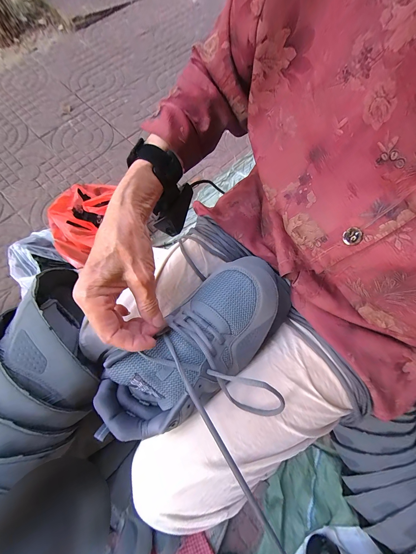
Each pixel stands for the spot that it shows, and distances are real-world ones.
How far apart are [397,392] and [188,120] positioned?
0.396 m

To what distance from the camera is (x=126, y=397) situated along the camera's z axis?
0.957 feet

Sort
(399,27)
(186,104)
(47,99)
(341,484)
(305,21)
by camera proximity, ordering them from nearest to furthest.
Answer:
1. (399,27)
2. (305,21)
3. (186,104)
4. (341,484)
5. (47,99)

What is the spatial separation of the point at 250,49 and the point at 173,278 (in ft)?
0.822

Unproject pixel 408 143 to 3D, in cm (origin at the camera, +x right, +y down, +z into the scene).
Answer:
(12.5, -8.3, 14.9)

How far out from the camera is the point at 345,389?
27.0 centimetres

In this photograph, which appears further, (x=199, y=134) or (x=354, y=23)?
(x=199, y=134)

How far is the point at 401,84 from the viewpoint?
0.478 feet

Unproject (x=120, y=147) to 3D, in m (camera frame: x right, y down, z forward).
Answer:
(-0.348, -0.516, 0.953)

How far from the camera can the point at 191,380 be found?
0.244 metres

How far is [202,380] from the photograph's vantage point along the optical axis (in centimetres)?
24.9

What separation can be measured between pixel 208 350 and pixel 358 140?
22.7 centimetres

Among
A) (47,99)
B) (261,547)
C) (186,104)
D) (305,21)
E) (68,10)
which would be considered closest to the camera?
(305,21)

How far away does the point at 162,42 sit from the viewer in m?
1.188

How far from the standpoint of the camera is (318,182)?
0.220 meters

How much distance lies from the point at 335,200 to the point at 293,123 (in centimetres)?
8.4

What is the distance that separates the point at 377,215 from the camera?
18.5 centimetres

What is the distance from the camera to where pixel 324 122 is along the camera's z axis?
0.196m

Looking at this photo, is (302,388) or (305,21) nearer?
(305,21)

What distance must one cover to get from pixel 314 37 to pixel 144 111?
3.442 feet

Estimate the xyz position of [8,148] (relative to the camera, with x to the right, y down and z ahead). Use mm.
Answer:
(-754, -487, 903)

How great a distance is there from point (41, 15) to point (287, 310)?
1796 mm

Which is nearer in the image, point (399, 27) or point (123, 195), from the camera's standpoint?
point (399, 27)
